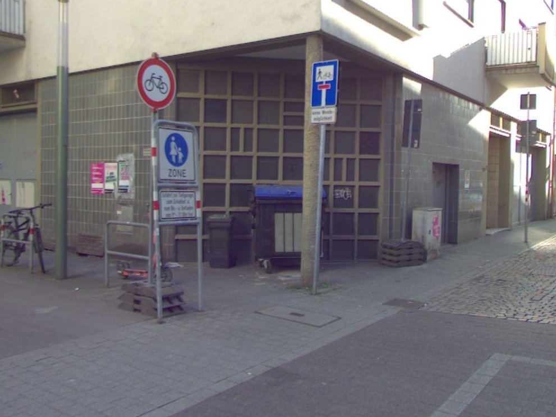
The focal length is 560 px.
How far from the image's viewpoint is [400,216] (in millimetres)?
10977

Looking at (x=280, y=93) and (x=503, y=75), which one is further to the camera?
(x=503, y=75)

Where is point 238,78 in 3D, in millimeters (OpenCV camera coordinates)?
(-739, -2341, 10336)

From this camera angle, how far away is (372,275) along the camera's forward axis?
9.30 meters

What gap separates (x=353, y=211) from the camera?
1087 centimetres

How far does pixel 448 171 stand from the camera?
14.0 m

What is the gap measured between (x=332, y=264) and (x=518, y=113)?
36.6ft

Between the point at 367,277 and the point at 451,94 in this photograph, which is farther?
the point at 451,94

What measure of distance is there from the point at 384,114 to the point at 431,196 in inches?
94.4

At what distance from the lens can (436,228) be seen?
1130 centimetres

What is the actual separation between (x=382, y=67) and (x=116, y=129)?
5.25 meters

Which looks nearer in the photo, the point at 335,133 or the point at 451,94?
the point at 335,133

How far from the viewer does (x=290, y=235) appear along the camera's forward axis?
9.49m

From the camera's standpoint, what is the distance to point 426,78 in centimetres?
1176

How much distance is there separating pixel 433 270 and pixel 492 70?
745cm

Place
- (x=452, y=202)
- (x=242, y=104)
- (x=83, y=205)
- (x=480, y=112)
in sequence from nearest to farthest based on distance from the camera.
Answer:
(x=242, y=104), (x=83, y=205), (x=452, y=202), (x=480, y=112)

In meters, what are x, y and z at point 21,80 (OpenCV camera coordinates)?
(-5.86, -2.82, 12.44)

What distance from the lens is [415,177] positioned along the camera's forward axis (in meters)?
11.5

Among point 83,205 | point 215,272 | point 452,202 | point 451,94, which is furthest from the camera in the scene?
point 452,202

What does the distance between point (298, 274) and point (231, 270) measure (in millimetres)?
1206

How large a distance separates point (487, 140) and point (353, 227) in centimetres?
690

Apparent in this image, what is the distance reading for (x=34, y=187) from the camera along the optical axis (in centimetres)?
1316

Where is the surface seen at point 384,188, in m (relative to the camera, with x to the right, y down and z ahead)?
(2.04, -0.38, 10.89)
